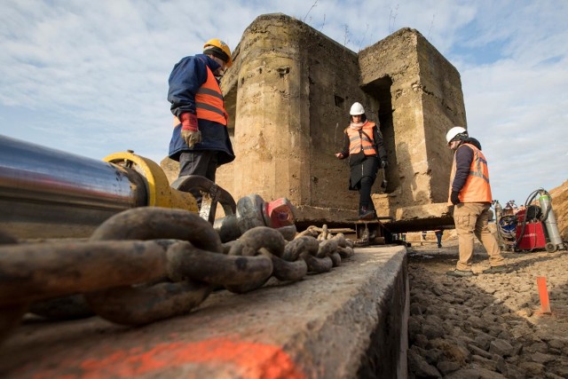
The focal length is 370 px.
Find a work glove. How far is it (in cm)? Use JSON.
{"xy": [190, 129], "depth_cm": 305.8}
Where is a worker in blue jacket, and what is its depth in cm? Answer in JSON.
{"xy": [200, 112], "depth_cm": 329.9}
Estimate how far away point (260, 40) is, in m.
5.22
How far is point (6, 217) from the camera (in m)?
1.49
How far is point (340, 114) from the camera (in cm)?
563.6
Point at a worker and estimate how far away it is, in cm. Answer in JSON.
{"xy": [470, 202], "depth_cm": 436.6}
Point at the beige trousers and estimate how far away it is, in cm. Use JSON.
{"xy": [472, 229], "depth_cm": 437.7}
